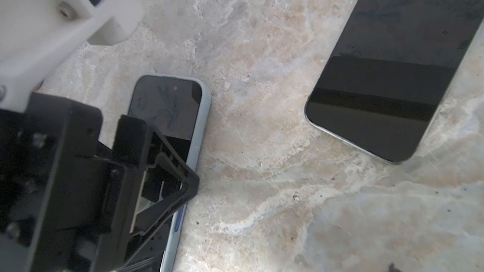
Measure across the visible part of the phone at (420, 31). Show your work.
Actual span ~ 7.0 cm
Edges: (358, 0), (464, 53)
Span in pixels = sqrt((464 - 358)**2 + (53 - 0)**2) = 119 px
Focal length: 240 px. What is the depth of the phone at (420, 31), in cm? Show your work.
Depth = focal length * actual span / span in pixels = 240 * 7.0 / 119 = 14.1 cm
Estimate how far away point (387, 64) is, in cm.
14.4
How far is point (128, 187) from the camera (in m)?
0.105
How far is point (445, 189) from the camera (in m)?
0.133
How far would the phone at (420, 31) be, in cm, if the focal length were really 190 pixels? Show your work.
Depth = focal length * actual span / span in pixels = 190 * 7.0 / 119 = 11.2 cm
